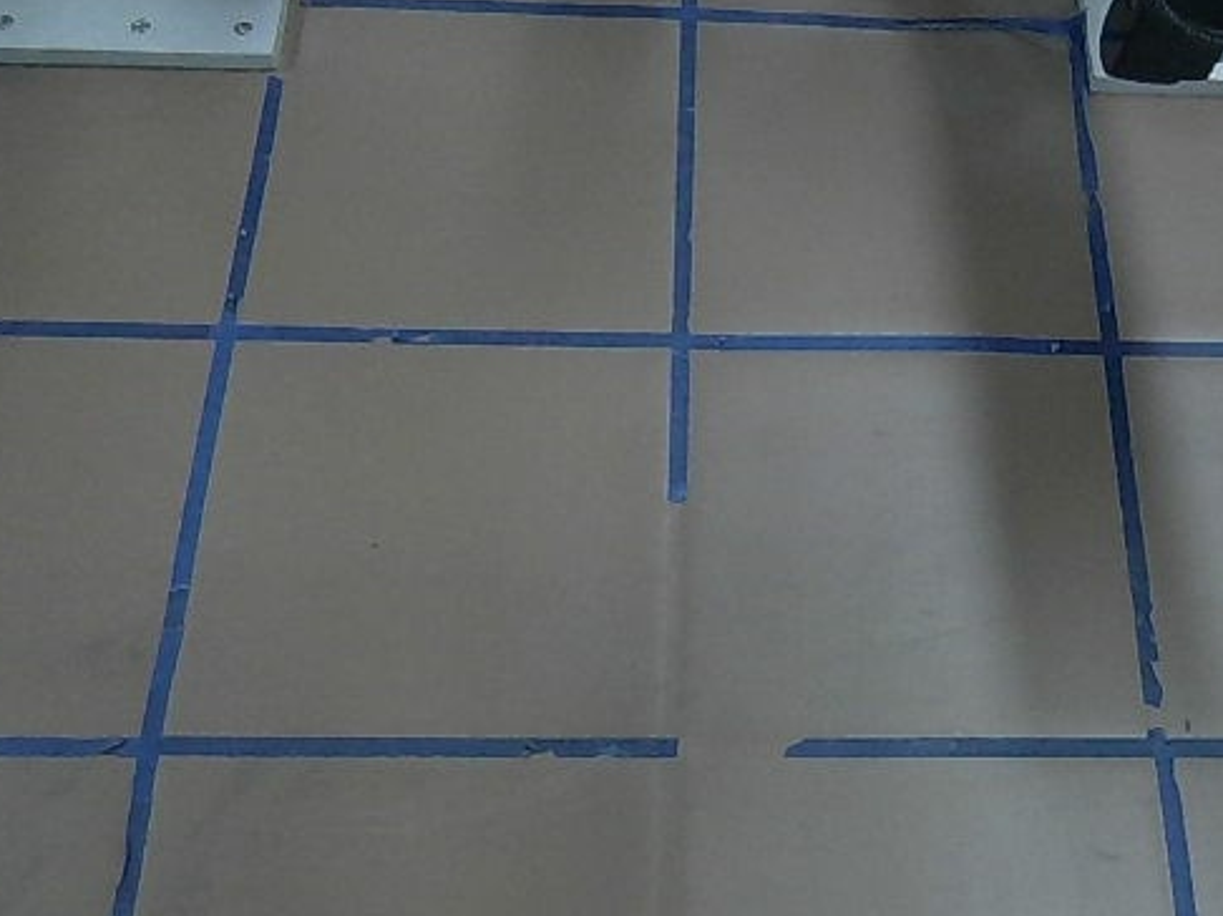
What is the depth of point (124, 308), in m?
0.959
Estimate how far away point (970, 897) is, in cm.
82.2
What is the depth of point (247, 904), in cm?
80.4
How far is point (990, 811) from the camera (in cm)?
84.1
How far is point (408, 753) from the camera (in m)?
0.844
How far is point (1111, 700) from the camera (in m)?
0.873
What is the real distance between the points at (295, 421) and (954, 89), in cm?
44.1
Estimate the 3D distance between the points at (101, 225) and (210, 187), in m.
0.063
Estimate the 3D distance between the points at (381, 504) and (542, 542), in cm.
8.7
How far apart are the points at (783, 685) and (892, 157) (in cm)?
34.6
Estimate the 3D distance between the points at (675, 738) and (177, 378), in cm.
34.1
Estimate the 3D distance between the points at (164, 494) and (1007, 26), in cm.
57.2
